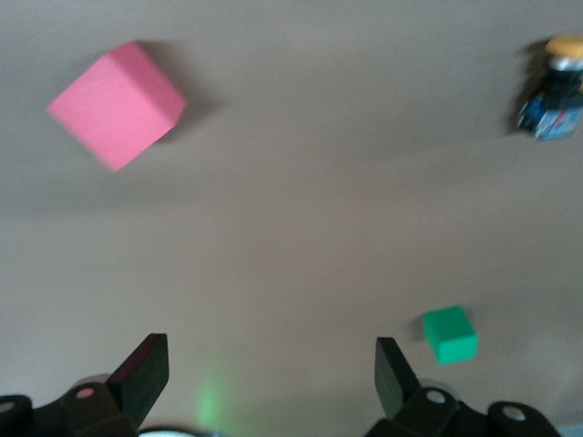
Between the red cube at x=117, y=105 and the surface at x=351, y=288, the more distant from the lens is the surface at x=351, y=288.
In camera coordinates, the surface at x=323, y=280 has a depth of forty-two centimetres.
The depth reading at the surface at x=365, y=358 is fifty-two centimetres.
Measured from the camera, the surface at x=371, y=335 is forty-nine centimetres away.
